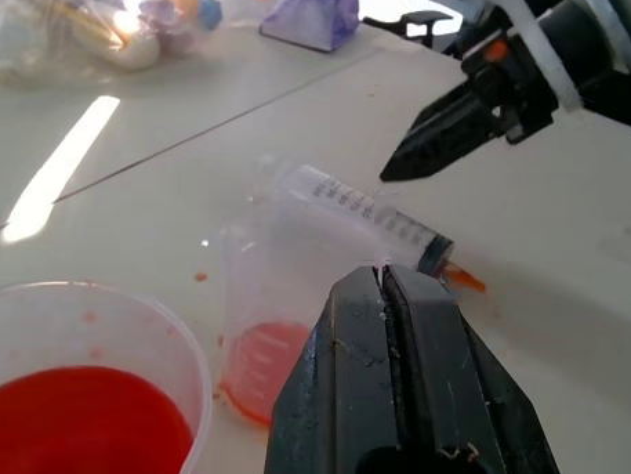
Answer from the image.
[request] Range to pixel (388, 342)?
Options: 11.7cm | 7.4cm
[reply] 7.4cm
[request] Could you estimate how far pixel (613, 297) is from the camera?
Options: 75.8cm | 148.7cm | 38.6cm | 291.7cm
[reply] 38.6cm
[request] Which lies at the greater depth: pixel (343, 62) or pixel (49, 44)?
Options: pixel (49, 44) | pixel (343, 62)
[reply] pixel (343, 62)
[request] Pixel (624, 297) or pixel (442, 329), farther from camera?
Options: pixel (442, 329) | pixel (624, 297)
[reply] pixel (624, 297)
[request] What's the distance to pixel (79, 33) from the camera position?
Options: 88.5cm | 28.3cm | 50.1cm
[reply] 50.1cm
